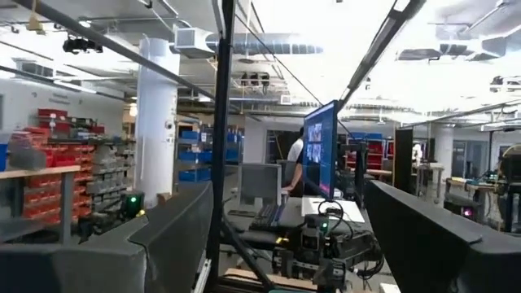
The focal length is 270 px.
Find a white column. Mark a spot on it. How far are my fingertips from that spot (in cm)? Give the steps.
Where the fingertips would meet: at (289, 193), depth ~ 10.9 cm
White column: at (444, 133), depth ~ 504.5 cm
Ahead = object depth - fingertip depth = 504.5 - 10.9 = 493.6 cm
Right of the fingertips ~ 345.3 cm
Down from the fingertips ~ -30.7 cm
Straight-line distance = sqrt(ahead**2 + right**2 + down**2) = sqrt(493.6**2 + 345.3**2 + (-30.7)**2) = 603.2 cm
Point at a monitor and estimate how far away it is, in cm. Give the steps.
Position in the image: (321, 122)
Edge pixels: (318, 193), (321, 107)
Apparent size = sqrt((321 - 318)**2 + (193 - 107)**2) = 86 px
Real size ~ 40.3 cm
Distance from the camera = focal length * real size / apparent size = 270 * 40.3 / 86 = 126.5 cm
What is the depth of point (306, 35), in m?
3.441
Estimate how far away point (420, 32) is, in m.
3.298
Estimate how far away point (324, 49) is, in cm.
348.7
